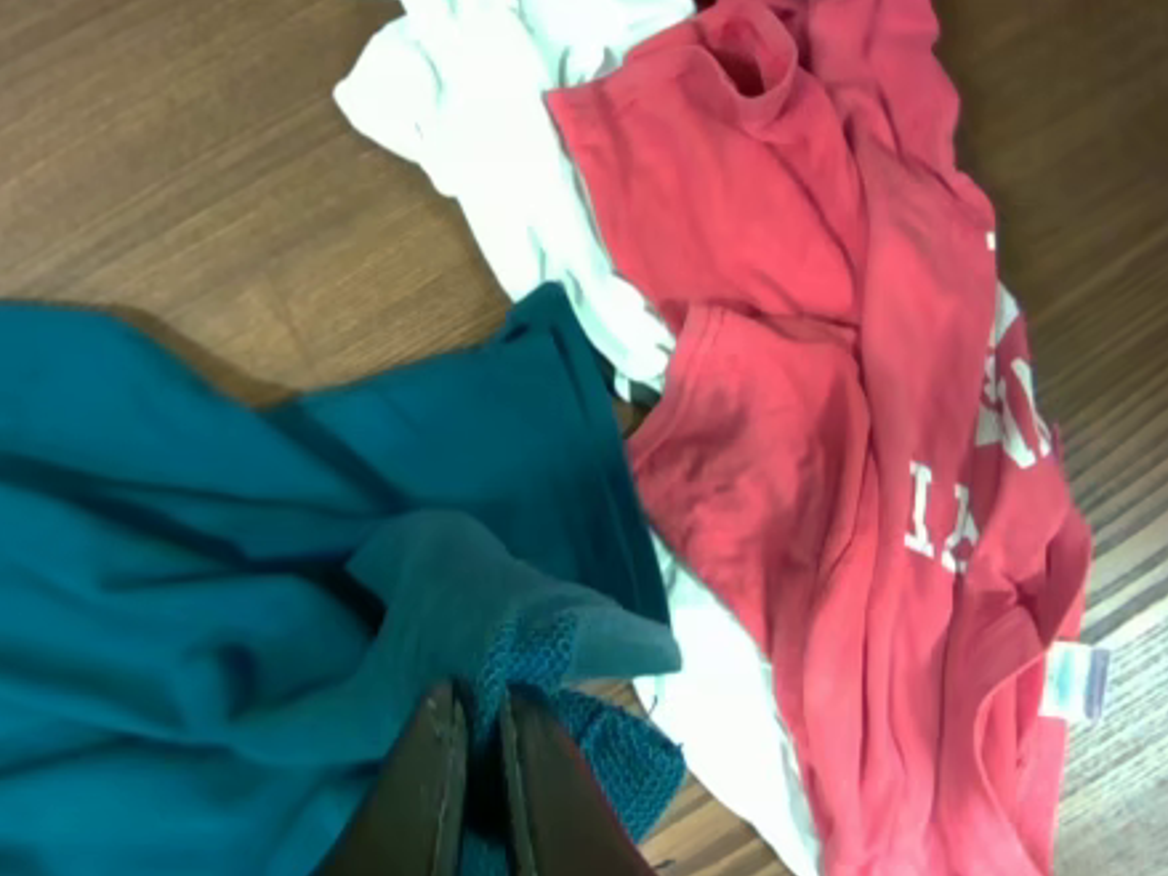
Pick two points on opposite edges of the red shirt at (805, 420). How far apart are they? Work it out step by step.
Real size ≈ 17.2 cm
Edge pixels: (637, 469), (1026, 358)
Size in the image = sqrt((1026 - 637)^2 + (469 - 358)^2) = 405 px
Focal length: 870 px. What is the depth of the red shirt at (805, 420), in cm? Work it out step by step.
Depth = focal length * real size / size in the image = 870 * 17.2 / 405 = 36.9 cm
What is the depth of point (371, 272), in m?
0.43
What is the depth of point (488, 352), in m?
0.41
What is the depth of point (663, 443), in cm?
40.0
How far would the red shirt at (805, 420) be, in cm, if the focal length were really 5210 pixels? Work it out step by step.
Depth = focal length * real size / size in the image = 5210 * 17.2 / 405 = 221.3 cm
